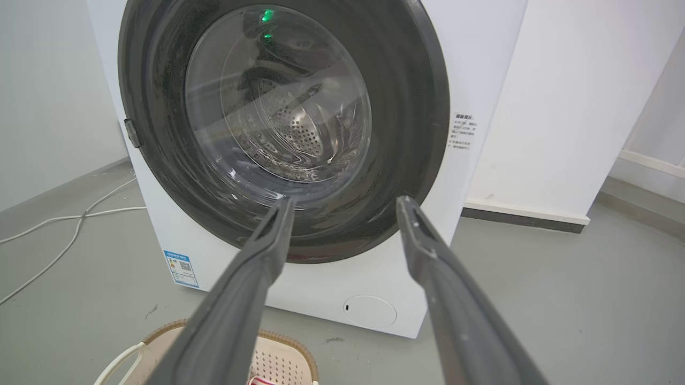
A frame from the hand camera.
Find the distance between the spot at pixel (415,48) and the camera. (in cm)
Approx. 29.4 centimetres
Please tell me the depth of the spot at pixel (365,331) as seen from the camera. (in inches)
Approx. 24.4 inches
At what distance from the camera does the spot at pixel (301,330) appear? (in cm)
Approx. 61.7 centimetres
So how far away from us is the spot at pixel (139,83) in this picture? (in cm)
Approx. 39.6 centimetres
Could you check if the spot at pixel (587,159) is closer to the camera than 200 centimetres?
Yes
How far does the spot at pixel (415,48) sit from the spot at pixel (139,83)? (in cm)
Approx. 40.6 centimetres
